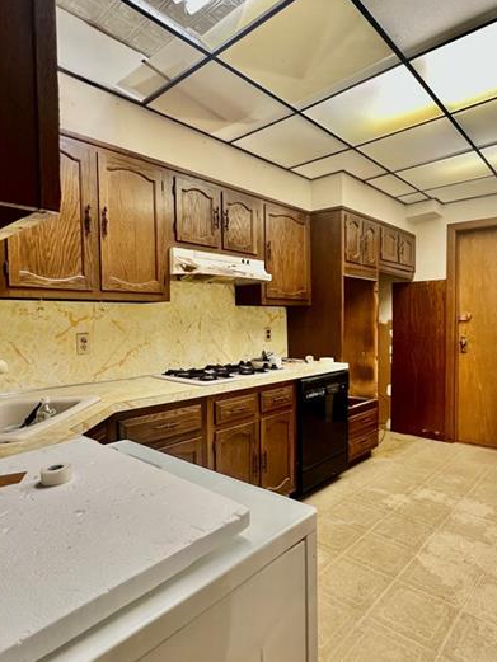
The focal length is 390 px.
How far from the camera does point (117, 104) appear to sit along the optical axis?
93.4 inches

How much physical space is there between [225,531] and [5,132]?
657 mm

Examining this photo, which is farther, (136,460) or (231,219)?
(231,219)

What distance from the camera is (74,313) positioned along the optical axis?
239 cm

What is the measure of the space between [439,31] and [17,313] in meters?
2.48

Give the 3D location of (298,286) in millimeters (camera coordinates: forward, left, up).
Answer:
(3425, -446, 381)

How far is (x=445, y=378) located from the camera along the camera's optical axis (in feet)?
13.5

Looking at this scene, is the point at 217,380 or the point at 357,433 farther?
the point at 357,433

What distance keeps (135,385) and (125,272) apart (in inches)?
25.9

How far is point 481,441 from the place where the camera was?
398cm

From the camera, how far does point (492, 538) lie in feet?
7.43

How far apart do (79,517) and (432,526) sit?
2477 millimetres

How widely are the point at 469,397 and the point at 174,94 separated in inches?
153

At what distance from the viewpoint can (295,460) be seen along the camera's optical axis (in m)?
2.84

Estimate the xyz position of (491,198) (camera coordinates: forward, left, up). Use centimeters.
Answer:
(390, -248, 134)

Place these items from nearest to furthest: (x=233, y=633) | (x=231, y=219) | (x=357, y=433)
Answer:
(x=233, y=633) < (x=231, y=219) < (x=357, y=433)

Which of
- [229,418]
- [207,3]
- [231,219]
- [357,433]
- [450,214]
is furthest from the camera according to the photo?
[450,214]

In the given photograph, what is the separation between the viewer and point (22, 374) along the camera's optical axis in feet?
7.11

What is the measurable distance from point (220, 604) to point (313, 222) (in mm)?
3344

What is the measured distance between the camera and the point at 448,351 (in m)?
4.10

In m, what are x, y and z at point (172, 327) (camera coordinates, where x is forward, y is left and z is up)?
(2.85, 0.53, 0.02)

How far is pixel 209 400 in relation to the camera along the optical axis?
228cm

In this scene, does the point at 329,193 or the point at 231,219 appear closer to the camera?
the point at 231,219
